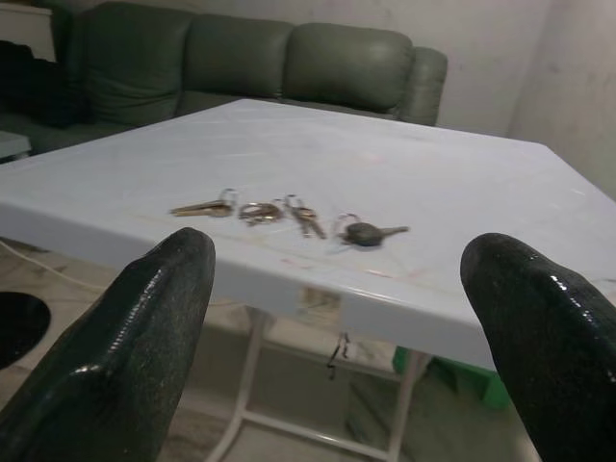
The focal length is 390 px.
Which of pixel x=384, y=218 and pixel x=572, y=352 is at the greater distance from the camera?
Pixel x=384, y=218.

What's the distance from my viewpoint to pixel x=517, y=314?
About 3.1 inches.

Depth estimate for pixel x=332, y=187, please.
About 18.8 inches.

